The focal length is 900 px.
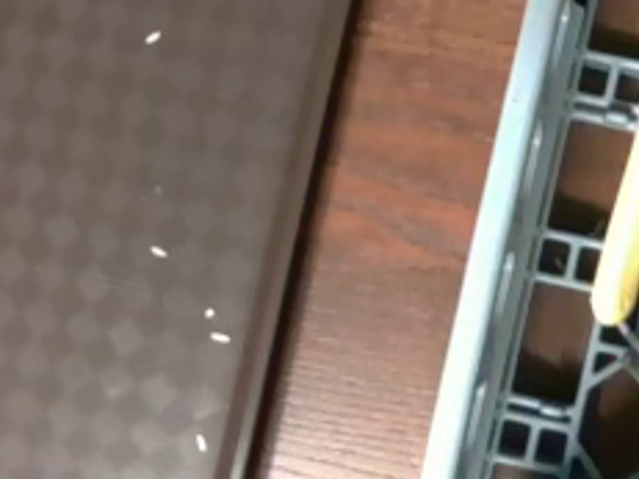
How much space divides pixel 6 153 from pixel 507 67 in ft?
0.662

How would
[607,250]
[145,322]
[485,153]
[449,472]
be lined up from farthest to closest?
[145,322]
[485,153]
[607,250]
[449,472]

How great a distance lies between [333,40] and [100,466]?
18.9cm

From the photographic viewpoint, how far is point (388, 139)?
0.350 metres

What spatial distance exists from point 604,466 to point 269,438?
12.9 centimetres

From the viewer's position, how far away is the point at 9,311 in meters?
0.386

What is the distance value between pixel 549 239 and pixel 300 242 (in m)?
0.098

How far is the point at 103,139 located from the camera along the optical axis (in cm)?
37.8

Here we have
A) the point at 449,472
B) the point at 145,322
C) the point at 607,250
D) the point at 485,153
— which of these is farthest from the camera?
the point at 145,322

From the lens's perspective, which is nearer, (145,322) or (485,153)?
(485,153)

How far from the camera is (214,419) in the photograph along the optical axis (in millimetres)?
363

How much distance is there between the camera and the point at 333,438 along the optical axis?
352 millimetres

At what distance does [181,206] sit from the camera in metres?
0.369

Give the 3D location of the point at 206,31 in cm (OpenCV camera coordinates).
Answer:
(-4.2, -8.2, 36.8)

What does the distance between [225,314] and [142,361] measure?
0.038m

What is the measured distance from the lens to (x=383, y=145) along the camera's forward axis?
351mm

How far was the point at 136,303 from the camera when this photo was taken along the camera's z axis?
1.221ft

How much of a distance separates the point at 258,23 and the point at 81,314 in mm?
133

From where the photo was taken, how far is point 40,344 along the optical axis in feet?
1.255

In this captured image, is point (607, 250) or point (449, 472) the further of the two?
point (607, 250)

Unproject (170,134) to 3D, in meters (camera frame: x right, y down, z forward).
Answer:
(-0.056, -0.041, 0.371)

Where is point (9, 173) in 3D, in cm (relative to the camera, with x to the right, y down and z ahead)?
(-11.9, -2.7, 38.8)

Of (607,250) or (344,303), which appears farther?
(344,303)
